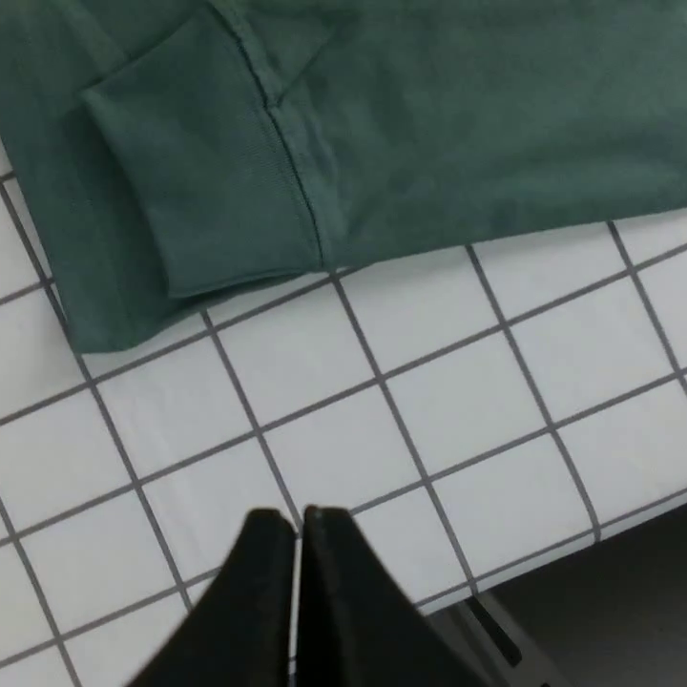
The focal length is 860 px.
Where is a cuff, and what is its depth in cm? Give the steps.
Pixel: (209, 192)
Edge pixels: (155, 46), (257, 279)
Span in pixels = √((257 − 155)² + (279 − 46)²) = 254 px
Actual span ≈ 8.9 cm
Depth = focal length × actual span ÷ span in pixels = 860 × 8.9 ÷ 254 = 30.1 cm
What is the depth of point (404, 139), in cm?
30.7
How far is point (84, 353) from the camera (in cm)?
31.0
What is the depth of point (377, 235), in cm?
30.6
